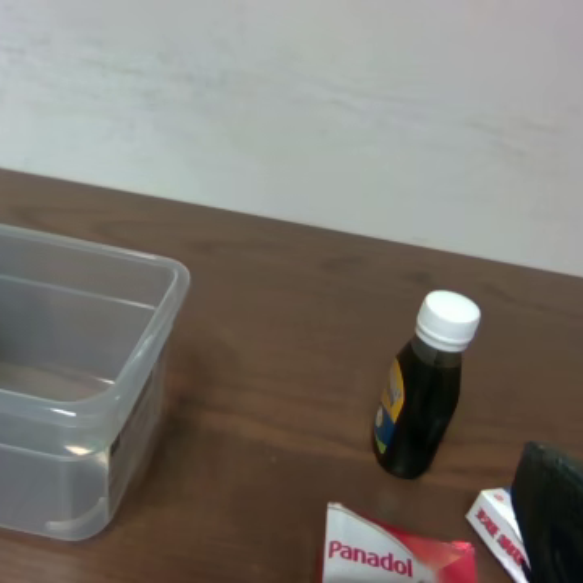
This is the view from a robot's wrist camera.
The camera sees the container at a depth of 328 mm.
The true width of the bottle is 38 mm.
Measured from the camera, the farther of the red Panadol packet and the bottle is the bottle.
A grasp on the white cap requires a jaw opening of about 29 mm.
